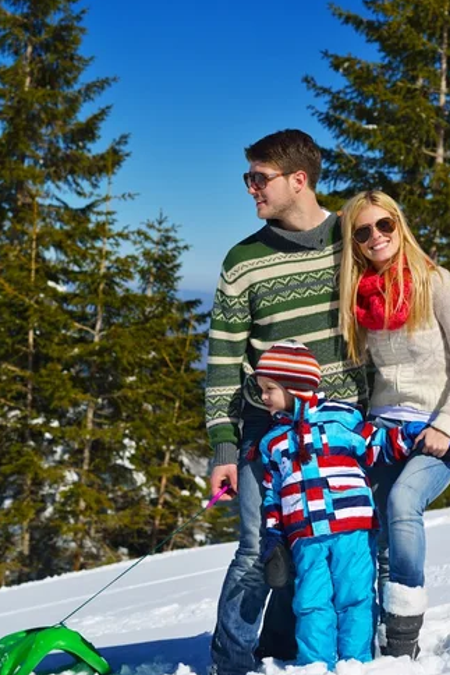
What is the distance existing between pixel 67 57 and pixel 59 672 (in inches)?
637

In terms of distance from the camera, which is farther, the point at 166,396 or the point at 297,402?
the point at 166,396

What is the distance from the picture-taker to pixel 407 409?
118 inches

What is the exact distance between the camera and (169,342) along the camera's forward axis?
1706cm

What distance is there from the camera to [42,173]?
16.3 m

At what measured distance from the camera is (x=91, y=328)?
53.4 ft

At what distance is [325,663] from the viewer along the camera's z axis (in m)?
2.83

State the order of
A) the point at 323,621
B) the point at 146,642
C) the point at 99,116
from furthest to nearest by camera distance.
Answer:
1. the point at 99,116
2. the point at 146,642
3. the point at 323,621

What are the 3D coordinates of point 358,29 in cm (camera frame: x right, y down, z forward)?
(255, -586, 1605)

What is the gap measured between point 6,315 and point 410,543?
13.0 metres

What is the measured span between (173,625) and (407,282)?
2.75 m

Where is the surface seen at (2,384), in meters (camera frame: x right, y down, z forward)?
(-3.98, 0.83, 14.98)

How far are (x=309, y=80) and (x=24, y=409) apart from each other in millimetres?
8120

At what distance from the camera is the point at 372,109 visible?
50.8ft

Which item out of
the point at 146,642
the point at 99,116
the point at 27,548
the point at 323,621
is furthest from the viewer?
the point at 99,116

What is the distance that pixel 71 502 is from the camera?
14.9 m

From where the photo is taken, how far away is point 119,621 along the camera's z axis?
5.26 metres

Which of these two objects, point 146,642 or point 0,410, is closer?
point 146,642

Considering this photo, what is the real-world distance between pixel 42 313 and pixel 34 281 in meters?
0.64

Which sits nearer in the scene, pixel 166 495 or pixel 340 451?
pixel 340 451

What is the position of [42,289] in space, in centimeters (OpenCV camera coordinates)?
(-330, -87, 1519)

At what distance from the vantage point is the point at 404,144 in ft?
47.6

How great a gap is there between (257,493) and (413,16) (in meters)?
14.0
